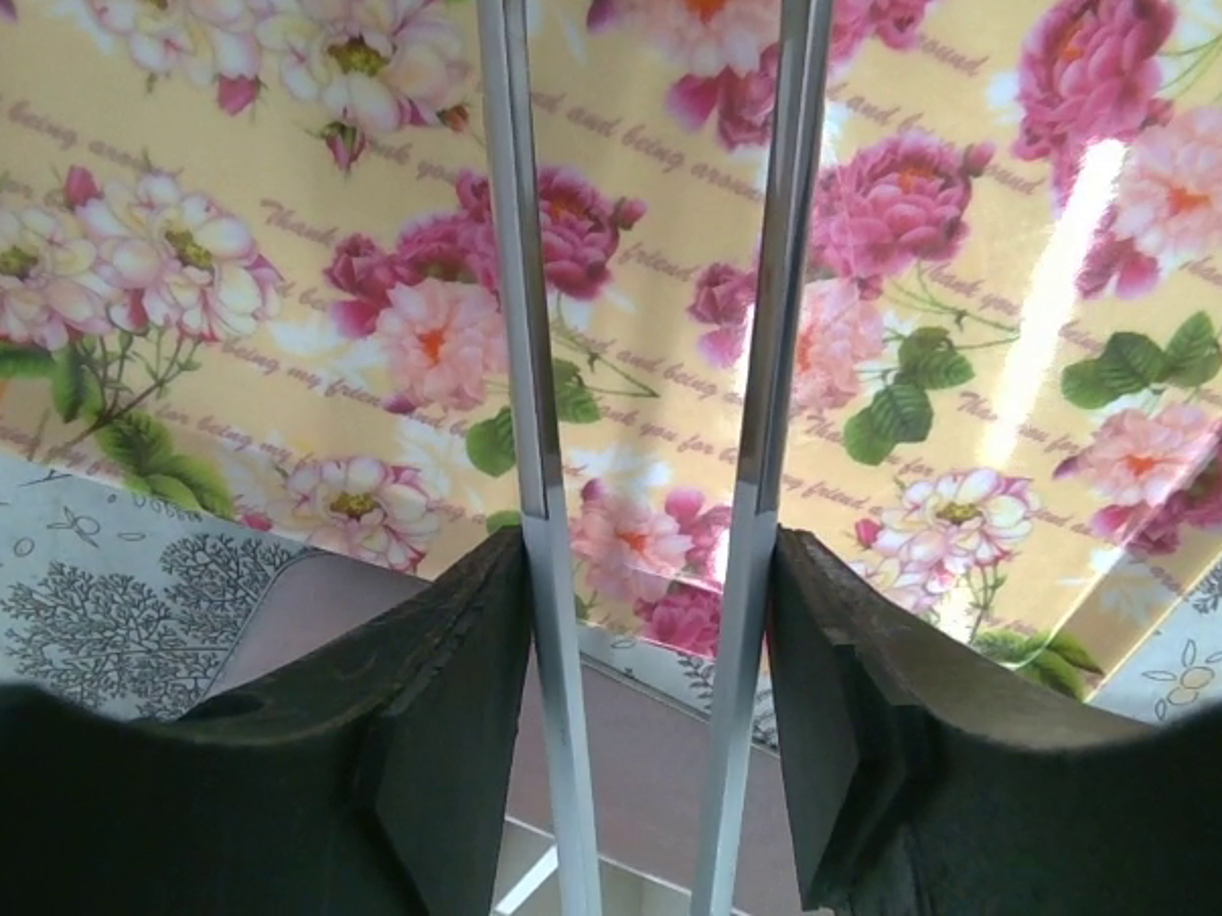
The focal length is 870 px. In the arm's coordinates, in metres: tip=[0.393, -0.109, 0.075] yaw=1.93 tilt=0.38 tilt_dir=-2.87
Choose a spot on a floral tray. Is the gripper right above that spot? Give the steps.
Floral tray: at (1168, 195)
Where the gripper would land: (650, 401)
Offset right in the picture: about 0.107 m
Offset up in the picture: about 0.048 m
Picture right, in the arm's axes = (cos(yaw), sin(yaw)) = (cos(1.93), sin(1.93)) = (-0.352, 0.936)
Picture up, in the arm's axes = (-sin(yaw), cos(yaw)) = (-0.936, -0.352)
Move = offset right * picture right + offset up * picture up = 0.107 * (-0.352, 0.936) + 0.048 * (-0.936, -0.352) = (-0.083, 0.083) m
New position = tip + move = (0.393, -0.109) + (-0.083, 0.083) = (0.310, -0.026) m
Length of the move = sqrt((-0.083)^2 + 0.083^2) = 0.117 m
Lined up (within 0.02 m)? 0.117 >= 0.02, so no
